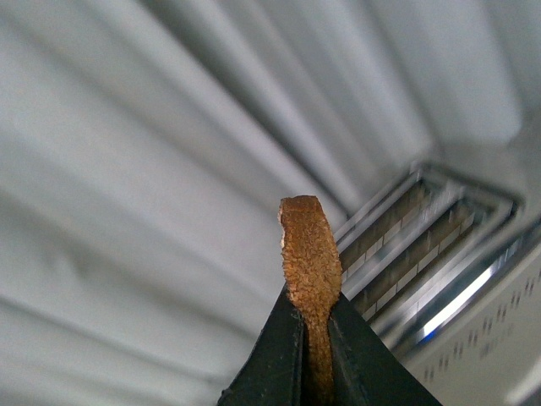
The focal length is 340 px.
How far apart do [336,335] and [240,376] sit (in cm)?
2.3

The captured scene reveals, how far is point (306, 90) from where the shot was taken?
42.2 cm

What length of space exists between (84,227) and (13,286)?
0.091 metres

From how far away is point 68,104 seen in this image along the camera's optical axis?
33.0 centimetres

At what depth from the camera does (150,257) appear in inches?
17.38

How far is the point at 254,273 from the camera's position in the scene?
46.3cm

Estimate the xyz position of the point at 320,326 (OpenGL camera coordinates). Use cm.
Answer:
(1.1, -2.7, -7.7)

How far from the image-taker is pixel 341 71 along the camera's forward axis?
1.413ft

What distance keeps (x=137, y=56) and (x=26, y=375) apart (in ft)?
1.353

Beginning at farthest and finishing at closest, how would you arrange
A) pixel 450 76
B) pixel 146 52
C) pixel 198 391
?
pixel 198 391 → pixel 450 76 → pixel 146 52

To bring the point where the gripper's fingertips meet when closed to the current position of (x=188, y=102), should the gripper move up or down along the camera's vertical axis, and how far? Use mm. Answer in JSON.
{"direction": "up", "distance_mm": 139}

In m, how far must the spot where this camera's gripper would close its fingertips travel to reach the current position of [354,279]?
0.219

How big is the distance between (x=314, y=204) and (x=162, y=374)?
1.537ft

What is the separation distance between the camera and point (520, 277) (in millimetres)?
228

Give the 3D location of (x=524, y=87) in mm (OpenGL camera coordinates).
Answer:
(389, 183, -511)

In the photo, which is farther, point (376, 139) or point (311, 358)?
point (376, 139)

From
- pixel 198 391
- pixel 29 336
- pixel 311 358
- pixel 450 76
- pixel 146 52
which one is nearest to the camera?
pixel 311 358

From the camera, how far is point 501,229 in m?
0.240

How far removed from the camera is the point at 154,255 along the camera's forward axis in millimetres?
442

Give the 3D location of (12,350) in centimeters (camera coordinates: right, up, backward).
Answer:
(-29.8, -16.5, -38.4)

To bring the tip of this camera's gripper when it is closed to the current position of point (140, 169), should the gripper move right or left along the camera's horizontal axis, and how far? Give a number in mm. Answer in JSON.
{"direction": "left", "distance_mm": 150}

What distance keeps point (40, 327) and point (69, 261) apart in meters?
0.083

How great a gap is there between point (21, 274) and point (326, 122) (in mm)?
399

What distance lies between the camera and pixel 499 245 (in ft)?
0.765

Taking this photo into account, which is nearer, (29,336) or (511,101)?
(29,336)

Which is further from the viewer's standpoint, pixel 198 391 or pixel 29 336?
pixel 198 391

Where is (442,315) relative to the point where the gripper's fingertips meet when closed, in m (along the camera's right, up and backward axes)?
(0.109, -0.051, -0.126)
